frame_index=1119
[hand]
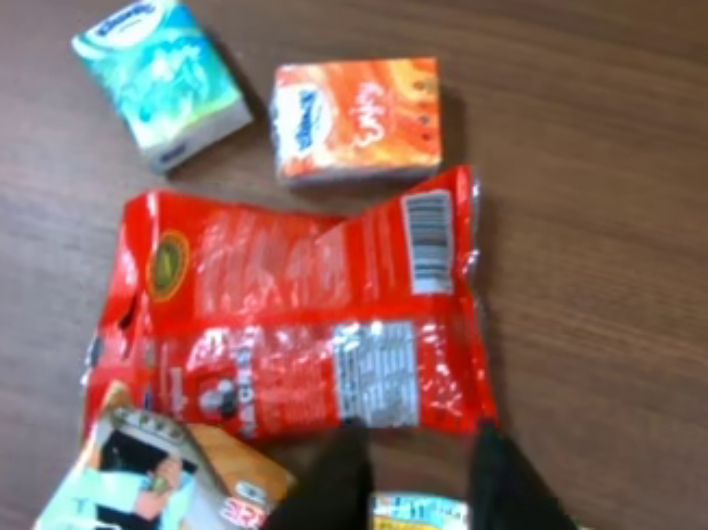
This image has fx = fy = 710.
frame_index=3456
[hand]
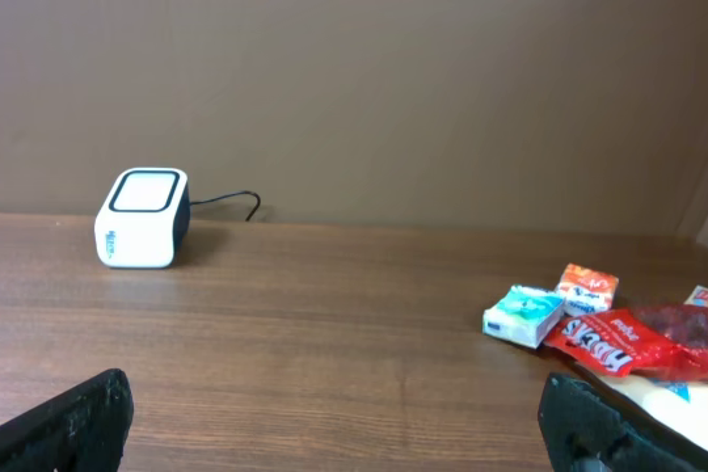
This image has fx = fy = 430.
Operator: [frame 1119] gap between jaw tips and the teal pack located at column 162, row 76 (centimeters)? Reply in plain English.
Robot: Distance from the fingertips to the teal pack located at column 162, row 76: 26.5 cm.
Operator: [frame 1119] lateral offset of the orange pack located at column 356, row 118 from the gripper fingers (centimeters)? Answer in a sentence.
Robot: The TCP must translate sideways to align with the orange pack located at column 356, row 118, by 2.8 cm left.
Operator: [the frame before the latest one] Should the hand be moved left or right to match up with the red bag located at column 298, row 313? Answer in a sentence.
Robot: With respect to the fingers, the red bag located at column 298, row 313 is located on the left.
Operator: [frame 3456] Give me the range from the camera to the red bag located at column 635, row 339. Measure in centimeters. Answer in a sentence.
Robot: The z-distance from the camera to the red bag located at column 635, row 339 is 33.8 cm.
